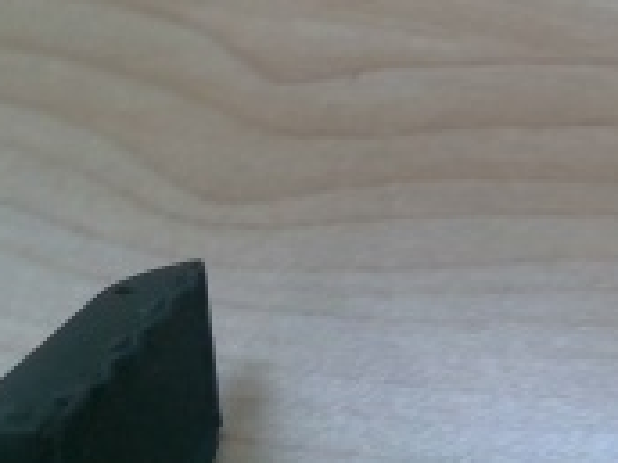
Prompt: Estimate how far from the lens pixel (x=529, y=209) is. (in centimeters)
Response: 11.9 cm

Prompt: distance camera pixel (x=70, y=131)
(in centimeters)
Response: 14.0 cm

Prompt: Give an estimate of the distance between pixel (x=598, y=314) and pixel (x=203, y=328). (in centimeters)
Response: 5.7 cm

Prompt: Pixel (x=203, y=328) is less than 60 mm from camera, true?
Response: no

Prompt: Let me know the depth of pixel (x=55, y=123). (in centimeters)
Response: 14.1 cm

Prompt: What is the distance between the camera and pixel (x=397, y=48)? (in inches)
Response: 5.4 in

